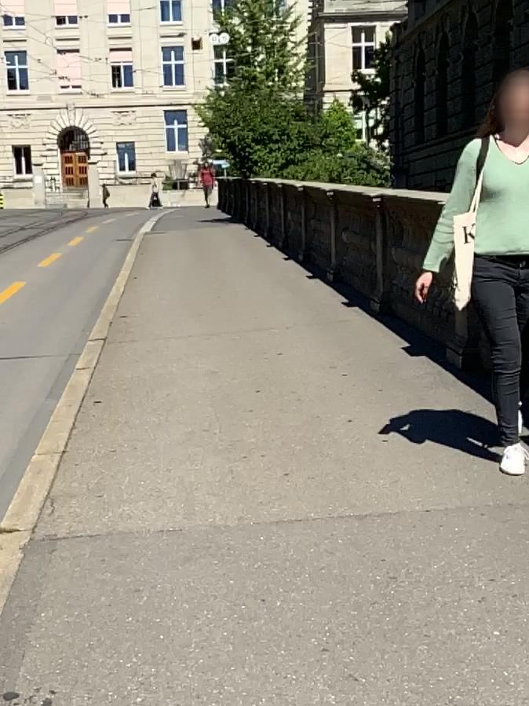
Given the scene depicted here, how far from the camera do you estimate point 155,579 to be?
4.33 meters

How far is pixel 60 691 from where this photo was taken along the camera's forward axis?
3.41 m

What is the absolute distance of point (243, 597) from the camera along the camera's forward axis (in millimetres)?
4116

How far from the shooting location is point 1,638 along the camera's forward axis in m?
3.83

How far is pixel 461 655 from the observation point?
3.53 metres
